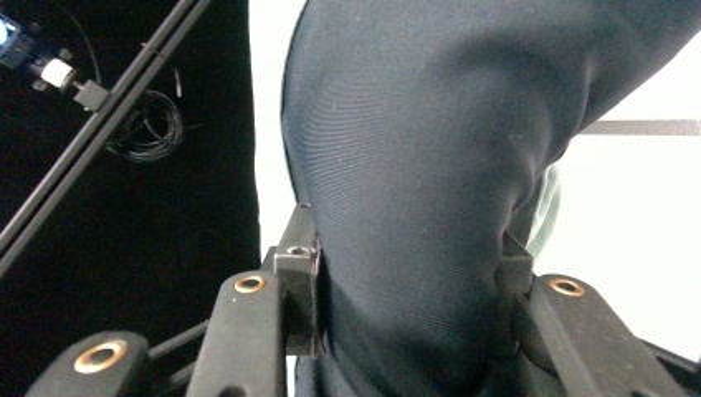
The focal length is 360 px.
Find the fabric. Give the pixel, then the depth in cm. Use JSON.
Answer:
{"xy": [414, 191], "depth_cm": 6.4}

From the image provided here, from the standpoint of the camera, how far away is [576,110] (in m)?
0.065

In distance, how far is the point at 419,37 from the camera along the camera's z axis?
0.197ft

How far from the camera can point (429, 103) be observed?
61 millimetres

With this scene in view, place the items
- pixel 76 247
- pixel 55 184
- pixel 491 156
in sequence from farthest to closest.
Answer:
1. pixel 76 247
2. pixel 55 184
3. pixel 491 156

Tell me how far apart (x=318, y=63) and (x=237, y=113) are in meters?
0.813

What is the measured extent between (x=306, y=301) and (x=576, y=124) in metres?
0.063

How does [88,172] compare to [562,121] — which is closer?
[562,121]

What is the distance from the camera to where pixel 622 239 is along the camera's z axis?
0.224m

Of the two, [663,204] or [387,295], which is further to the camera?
[663,204]

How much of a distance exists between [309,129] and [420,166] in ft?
0.078

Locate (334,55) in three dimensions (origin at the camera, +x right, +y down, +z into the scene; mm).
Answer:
(-3, -27, 69)

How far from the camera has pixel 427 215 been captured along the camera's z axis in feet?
0.212

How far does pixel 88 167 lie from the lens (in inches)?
26.23

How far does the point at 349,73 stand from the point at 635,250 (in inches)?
9.27

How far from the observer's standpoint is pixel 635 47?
2.45 inches

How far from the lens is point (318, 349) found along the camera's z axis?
0.082 metres

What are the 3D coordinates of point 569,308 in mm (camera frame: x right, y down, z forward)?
(39, 20, 64)
